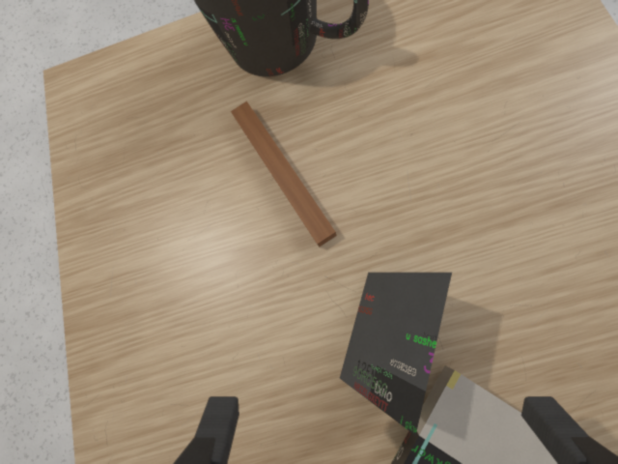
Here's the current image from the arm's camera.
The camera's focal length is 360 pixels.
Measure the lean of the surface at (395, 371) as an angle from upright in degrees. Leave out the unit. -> 27
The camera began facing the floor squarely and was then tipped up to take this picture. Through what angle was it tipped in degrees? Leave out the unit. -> 17
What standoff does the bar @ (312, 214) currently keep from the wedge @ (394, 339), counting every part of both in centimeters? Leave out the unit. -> 3.3
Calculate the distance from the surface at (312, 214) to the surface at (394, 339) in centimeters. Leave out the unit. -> 9.9
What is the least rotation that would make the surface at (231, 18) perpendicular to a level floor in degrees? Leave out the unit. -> 4
